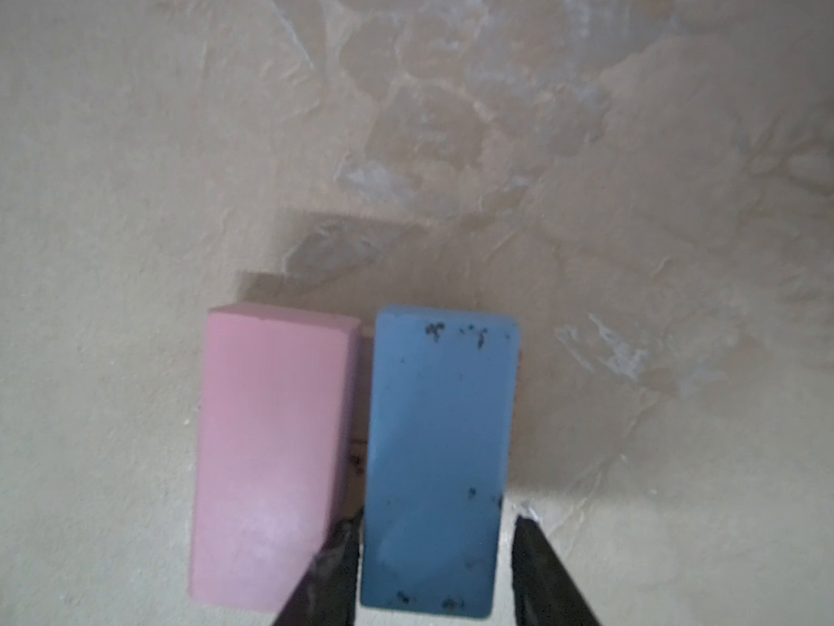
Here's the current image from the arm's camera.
[request] Of the two ends of the x-interval covering the pink block @ [267, 451] and the blue block @ [438, 458], which, left or right, is set by the pink block @ [267, 451]?
[reply] left
[request] If a scanner read the photo column by column starting from the left, which would it reach first: the pink block @ [267, 451] or the blue block @ [438, 458]?
[reply] the pink block
